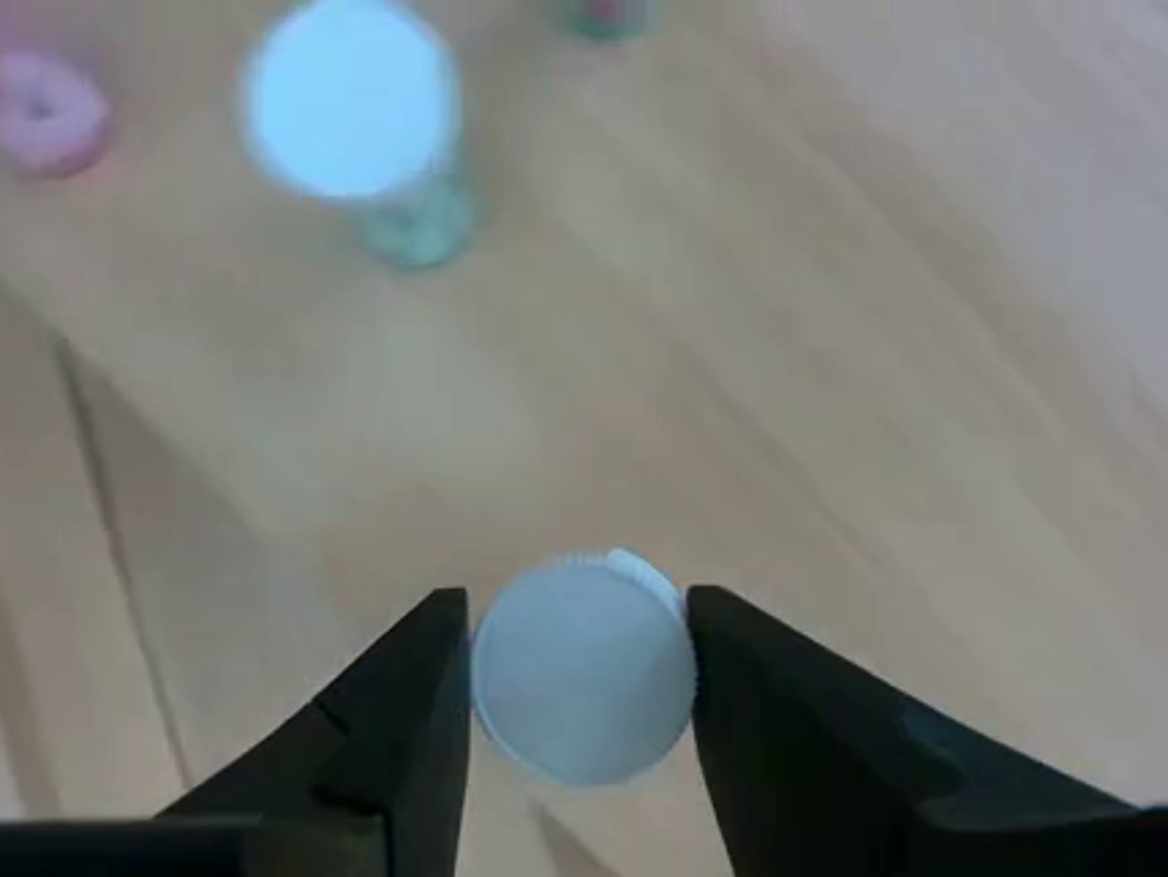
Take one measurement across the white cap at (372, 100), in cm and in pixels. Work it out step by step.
Real size ≈ 2.8 cm
Edge pixels: (243, 100), (456, 100)
Size in the image = 456 - 243 = 213 px
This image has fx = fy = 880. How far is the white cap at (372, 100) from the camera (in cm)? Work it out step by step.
Distance = focal length * real size / size in the image = 880 * 2.8 / 213 = 11.6 cm
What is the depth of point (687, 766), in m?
0.177
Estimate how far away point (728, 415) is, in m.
0.174
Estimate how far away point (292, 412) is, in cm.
17.7
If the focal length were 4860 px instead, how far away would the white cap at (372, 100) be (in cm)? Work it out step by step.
Distance = focal length * real size / size in the image = 4860 * 2.8 / 213 = 63.9 cm
